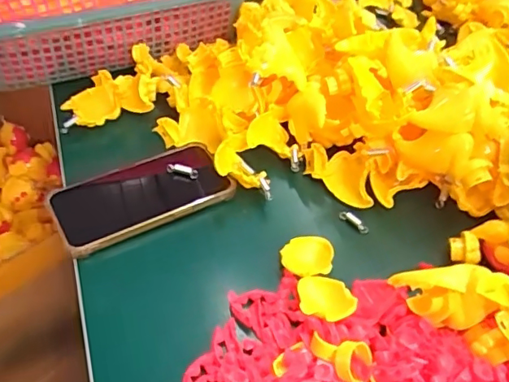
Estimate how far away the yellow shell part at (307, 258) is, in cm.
40.3
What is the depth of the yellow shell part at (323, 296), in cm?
37.0
